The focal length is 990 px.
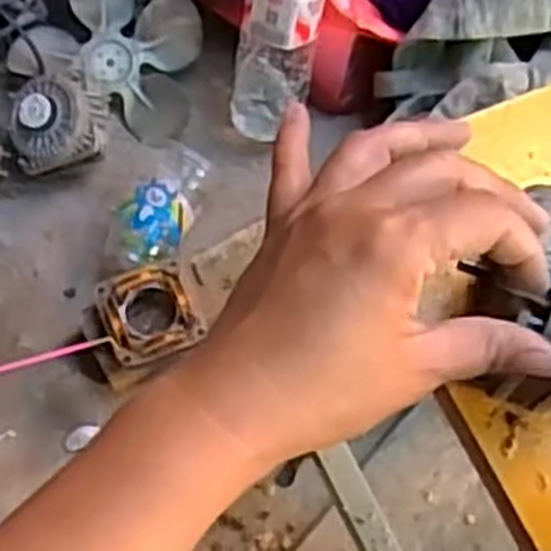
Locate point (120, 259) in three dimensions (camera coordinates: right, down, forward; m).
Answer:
(-0.143, -0.014, 0.916)

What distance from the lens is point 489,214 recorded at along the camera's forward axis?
344 millimetres

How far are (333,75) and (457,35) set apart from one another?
0.121m

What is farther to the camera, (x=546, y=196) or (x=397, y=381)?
(x=546, y=196)

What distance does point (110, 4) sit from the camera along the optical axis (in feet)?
3.259

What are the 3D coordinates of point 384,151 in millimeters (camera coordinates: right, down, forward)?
(41, -46, 378)

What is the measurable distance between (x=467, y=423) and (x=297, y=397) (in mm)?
141

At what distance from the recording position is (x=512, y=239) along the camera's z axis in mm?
350

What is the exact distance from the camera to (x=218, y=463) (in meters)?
0.315

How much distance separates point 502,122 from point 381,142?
145mm

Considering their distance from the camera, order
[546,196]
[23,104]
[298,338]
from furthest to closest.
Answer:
[23,104]
[546,196]
[298,338]

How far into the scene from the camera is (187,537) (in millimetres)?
313

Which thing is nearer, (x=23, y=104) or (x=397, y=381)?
(x=397, y=381)

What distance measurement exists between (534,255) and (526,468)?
11.8 cm

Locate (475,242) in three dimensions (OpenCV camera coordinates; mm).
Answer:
(68, -11, 341)

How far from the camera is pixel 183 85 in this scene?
990 mm

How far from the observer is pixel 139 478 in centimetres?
30.8

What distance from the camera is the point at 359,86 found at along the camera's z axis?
0.983 meters

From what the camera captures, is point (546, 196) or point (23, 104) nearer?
point (546, 196)

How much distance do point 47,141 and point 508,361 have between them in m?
0.636

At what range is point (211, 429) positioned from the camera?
31.6cm

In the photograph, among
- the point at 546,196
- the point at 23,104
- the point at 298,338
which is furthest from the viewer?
the point at 23,104

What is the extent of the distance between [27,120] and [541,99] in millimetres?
535
